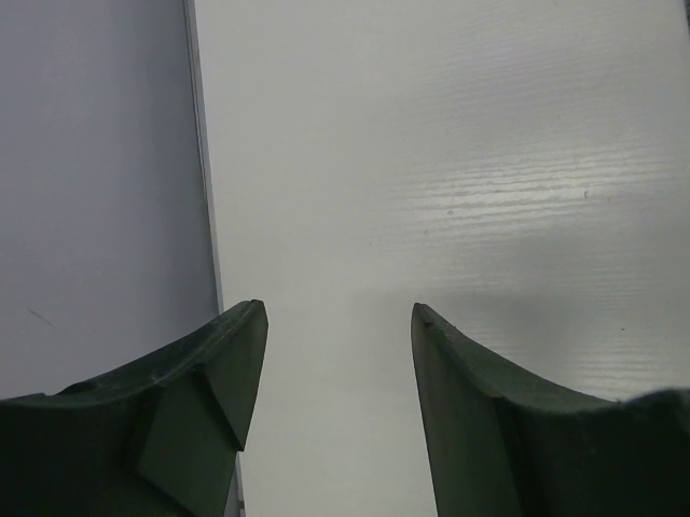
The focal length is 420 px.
Question: please estimate depth for the point at (414, 284)
Answer: 287 mm.

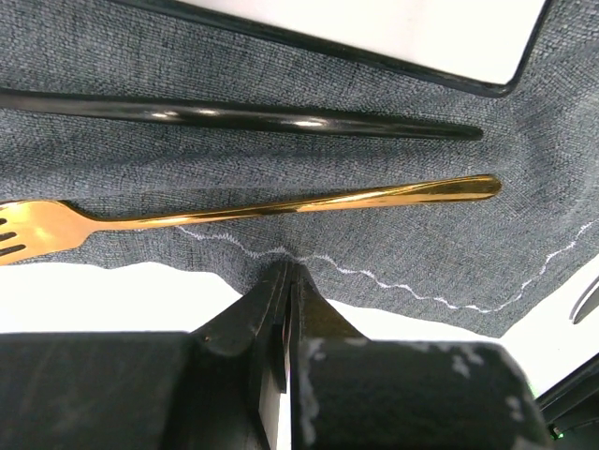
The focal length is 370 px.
Question: please estimate depth for the point at (336, 104)
Answer: 113 mm.

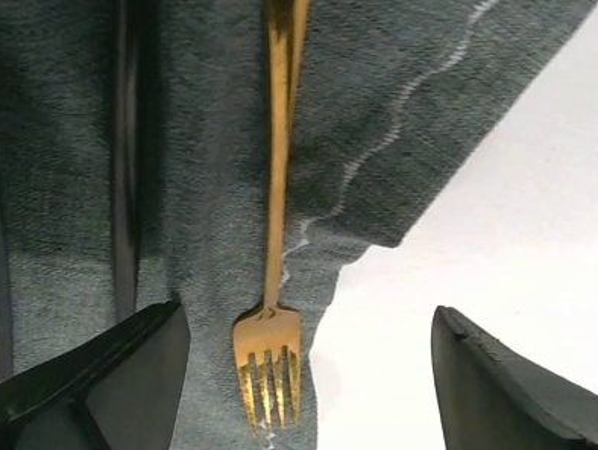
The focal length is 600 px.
Question: please estimate depth for the point at (113, 240)
Answer: 146 mm.

